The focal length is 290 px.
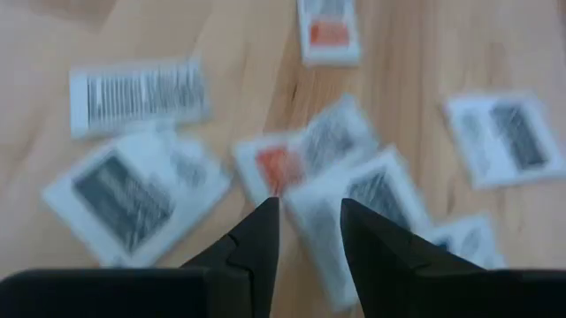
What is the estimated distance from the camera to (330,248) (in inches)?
4.65

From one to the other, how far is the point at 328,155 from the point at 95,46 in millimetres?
120

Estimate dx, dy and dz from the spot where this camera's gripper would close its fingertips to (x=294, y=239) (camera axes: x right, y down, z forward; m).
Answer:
(-0.006, 0.014, 0.008)

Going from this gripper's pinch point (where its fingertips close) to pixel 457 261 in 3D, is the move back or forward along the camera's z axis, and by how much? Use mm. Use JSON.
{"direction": "back", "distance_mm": 48}

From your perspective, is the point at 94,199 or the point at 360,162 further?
the point at 360,162

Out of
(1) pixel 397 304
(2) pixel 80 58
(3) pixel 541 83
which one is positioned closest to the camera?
(1) pixel 397 304

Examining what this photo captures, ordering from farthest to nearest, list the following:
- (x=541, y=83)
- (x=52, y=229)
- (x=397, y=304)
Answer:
(x=541, y=83) > (x=52, y=229) > (x=397, y=304)

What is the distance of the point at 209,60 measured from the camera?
0.458 feet

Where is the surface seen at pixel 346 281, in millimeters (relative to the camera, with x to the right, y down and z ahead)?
(25, 49, 115)

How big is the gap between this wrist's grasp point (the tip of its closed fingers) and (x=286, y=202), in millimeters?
16

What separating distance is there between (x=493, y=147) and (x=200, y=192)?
0.15m

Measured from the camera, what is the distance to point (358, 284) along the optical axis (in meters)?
0.09

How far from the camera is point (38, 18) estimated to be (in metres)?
0.13

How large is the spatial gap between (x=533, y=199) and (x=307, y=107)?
0.12m

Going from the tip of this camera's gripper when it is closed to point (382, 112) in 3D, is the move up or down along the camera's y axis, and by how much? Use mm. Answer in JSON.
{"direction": "up", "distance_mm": 43}

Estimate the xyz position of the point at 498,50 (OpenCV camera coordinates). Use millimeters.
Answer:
(131, -67, 173)

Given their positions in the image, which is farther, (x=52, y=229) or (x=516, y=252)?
(x=516, y=252)

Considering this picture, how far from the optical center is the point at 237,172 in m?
0.12

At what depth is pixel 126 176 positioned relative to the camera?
0.379ft

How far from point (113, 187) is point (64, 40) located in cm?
7.7

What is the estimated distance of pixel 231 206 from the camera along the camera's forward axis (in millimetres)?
118

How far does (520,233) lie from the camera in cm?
13.4

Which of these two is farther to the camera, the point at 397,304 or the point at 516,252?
the point at 516,252

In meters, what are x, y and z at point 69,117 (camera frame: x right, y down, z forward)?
(-0.090, -0.018, 0.120)

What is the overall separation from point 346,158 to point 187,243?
0.250ft

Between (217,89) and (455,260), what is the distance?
11.5 cm

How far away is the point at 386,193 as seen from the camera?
129 mm
